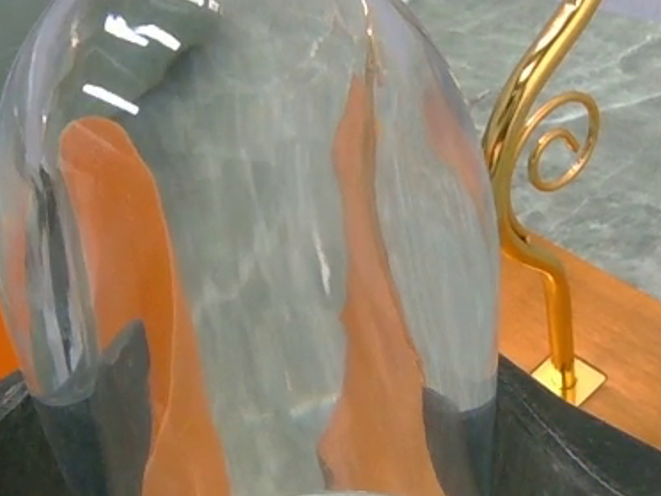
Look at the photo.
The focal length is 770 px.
Of the spot at pixel [544, 9] and the spot at pixel [224, 82], the one in front from the camera's view is the spot at pixel [224, 82].
From the viewpoint of this photo, the spot at pixel [29, 387] is 4 inches away.
The spot at pixel [647, 360] lies at a distance from the spot at pixel [29, 387] of about 11 inches.
The distance from the spot at pixel [479, 57] to the spot at pixel [224, 82] is 19 inches.
Relative to the camera, the spot at pixel [321, 82] sits at a depth of 4 inches.
The distance from the camera to the spot at pixel [647, 360] is 13 inches.
distance from the spot at pixel [75, 417] to the spot at pixel [544, 9] is roughly 22 inches
The nearer to the camera, of the spot at pixel [75, 417] and the spot at pixel [479, 57], is the spot at pixel [75, 417].
